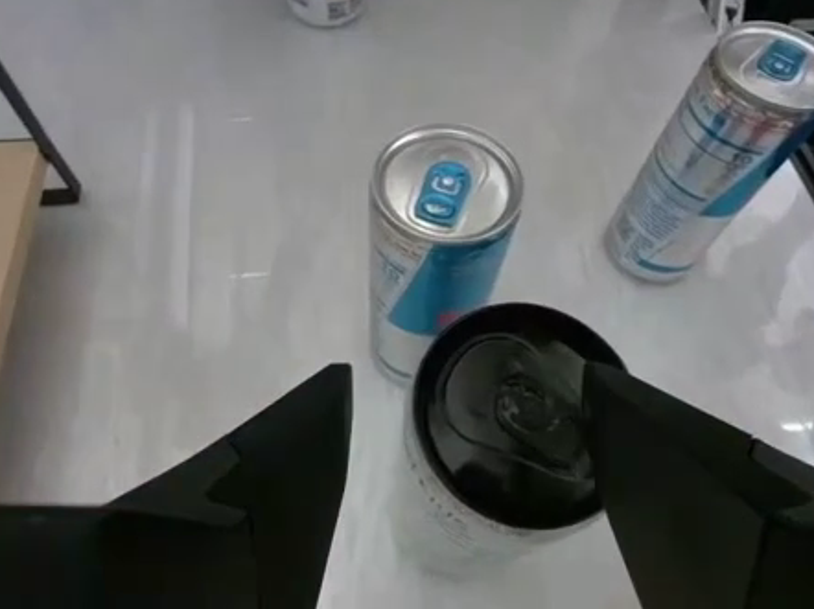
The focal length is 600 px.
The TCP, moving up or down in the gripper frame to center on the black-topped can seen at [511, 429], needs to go 2.1 cm down.
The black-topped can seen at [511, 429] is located 3.1 cm from the end effector's fingertips.
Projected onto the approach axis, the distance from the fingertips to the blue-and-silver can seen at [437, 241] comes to 8.7 cm.
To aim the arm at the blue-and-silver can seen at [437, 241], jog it 0.1 cm left and 0.3 cm up.
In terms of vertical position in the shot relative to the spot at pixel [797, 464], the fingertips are further up.
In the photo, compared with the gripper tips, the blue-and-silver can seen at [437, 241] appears higher.
